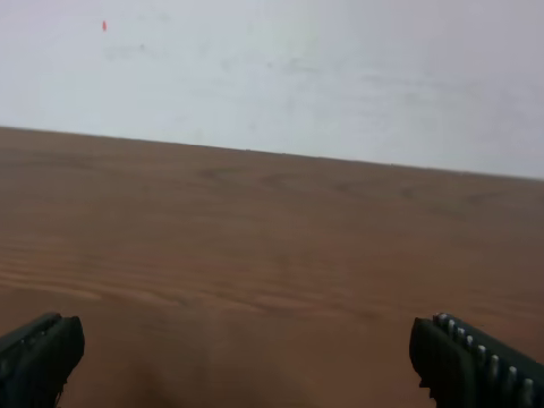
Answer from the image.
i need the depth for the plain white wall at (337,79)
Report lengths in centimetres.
57.0 cm.

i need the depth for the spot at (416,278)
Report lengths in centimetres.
39.4 cm.

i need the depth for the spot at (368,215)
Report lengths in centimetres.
49.0 cm.

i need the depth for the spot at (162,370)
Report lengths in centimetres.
25.9 cm.

